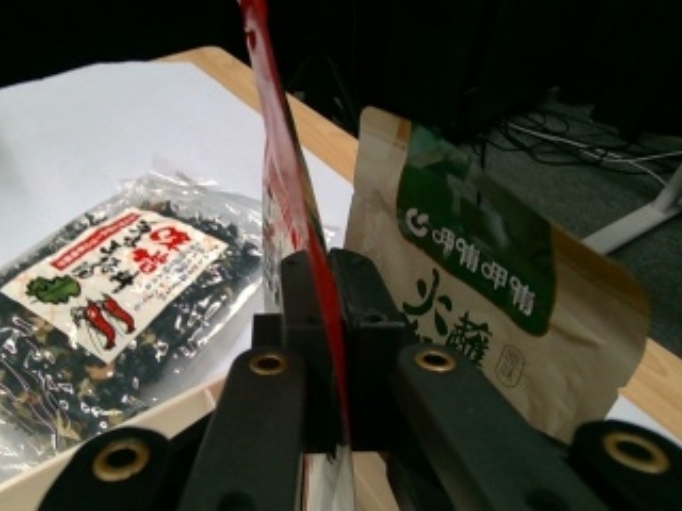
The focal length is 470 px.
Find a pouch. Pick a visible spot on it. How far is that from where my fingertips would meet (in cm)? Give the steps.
Where the fingertips would meet: pixel (319, 282), depth ≈ 11.2 cm
Pouch: pixel (482, 288), depth ≈ 15.9 cm
Ahead = object depth − fingertip depth = 15.9 − 11.2 = 4.7 cm
Right of the fingertips ≈ 6.0 cm
Down from the fingertips ≈ 0.5 cm
Total distance = √(ahead² + right² + down²) = √(4.7² + 6.0² + 0.5²) = 7.6 cm
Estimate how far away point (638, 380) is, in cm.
30.3
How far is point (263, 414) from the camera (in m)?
0.060
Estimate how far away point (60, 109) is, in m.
0.539
